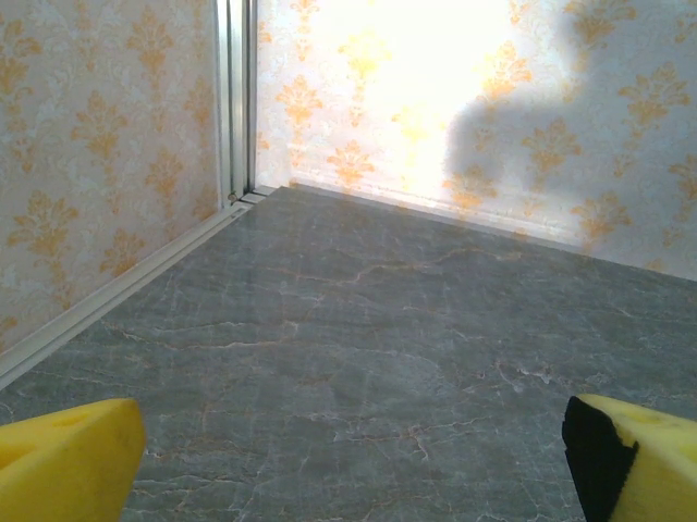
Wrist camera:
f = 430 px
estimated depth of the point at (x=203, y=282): 13.4 inches.
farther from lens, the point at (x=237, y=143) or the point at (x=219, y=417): The point at (x=237, y=143).
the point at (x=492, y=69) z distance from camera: 17.0 inches.
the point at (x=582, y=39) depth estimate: 15.7 inches.
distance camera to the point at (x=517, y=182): 18.6 inches.
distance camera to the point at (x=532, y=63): 16.5 inches.
